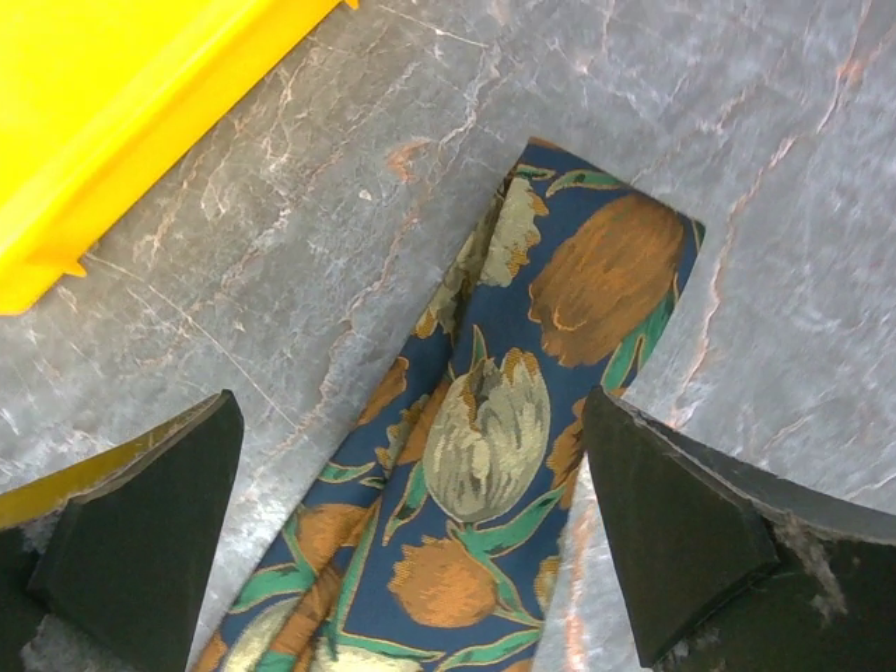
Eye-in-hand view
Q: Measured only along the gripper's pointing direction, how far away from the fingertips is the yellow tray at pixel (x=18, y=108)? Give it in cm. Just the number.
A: 14.6
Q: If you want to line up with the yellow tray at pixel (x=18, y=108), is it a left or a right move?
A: left
